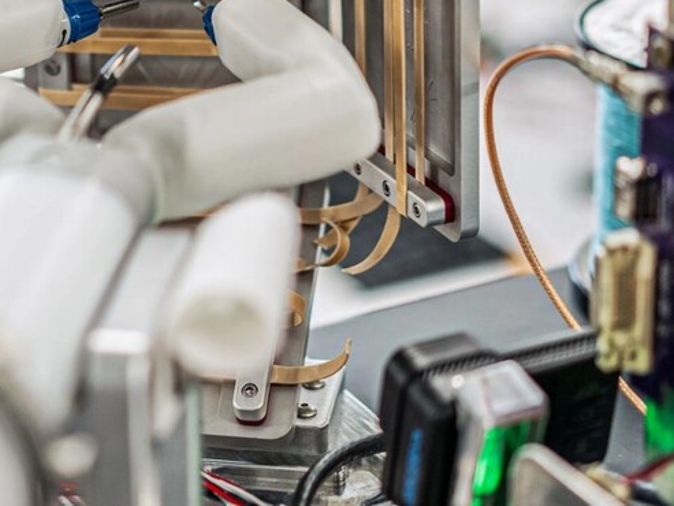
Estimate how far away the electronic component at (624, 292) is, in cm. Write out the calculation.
Opposite edges: (627, 228), (621, 372)
True size ≈ 2.7 cm
Apparent size = √((627 - 621)² + (372 - 228)²) = 144 px
Focal length ≈ 2450 px
Distance from the camera = focal length · true size / apparent size = 2450 · 2.7 / 144 = 45.9 cm
